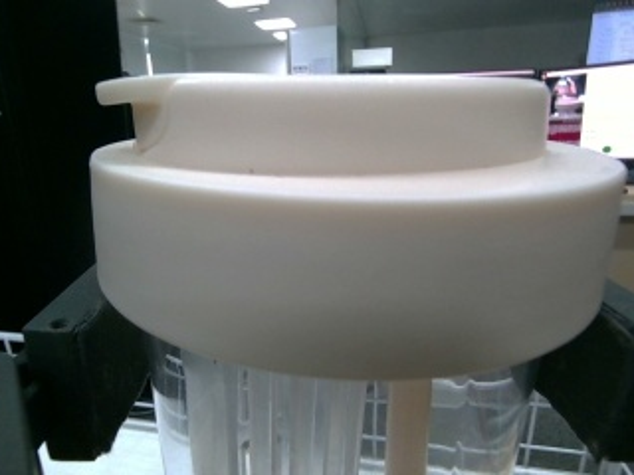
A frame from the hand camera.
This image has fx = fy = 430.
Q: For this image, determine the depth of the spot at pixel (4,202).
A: approx. 1.14 meters
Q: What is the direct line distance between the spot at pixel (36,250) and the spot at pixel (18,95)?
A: approx. 0.43 meters
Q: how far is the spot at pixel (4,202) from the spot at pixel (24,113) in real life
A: approx. 0.25 meters
